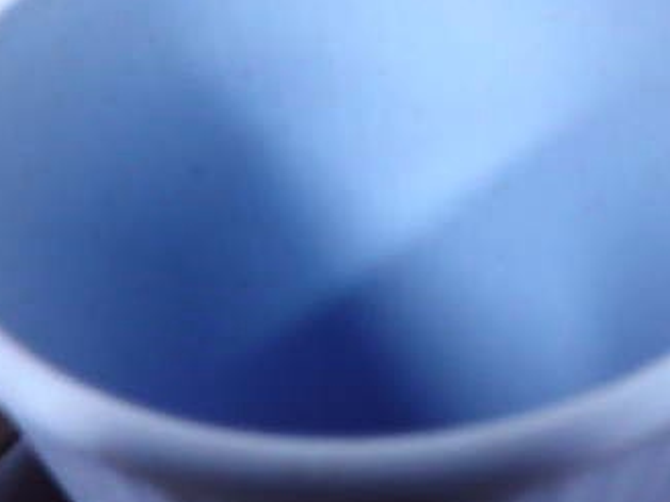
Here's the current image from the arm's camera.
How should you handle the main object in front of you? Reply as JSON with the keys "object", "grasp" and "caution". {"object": "cup", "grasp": "pinch the wall at the rim, with one finger inside and one outside", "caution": "back away a little first for a clearer view, then close gently and keep it upright"}
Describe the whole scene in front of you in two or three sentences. You are very close to a pale cup, looking down past its curved rim into the inside. The interior looks blue, with soft bands of light and a deep blue shadow in the lower middle. The picture is blurry, and little else shows apart from a dark patch in the bottom left corner.
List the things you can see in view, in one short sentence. I can see a pale, round-rimmed cup seen from above and a small patch of something dark at the bottom left corner.
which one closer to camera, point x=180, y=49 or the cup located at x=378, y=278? Point x=180, y=49, I think.
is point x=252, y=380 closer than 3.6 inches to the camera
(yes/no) No.
